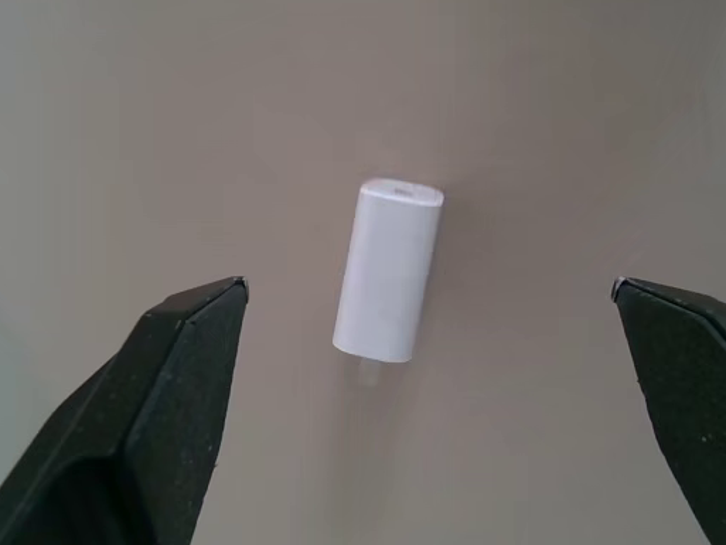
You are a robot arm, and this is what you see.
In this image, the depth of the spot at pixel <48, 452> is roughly 61 mm.
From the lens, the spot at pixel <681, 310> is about 80 mm away.
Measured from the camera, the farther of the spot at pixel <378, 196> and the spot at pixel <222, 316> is the spot at pixel <378, 196>.
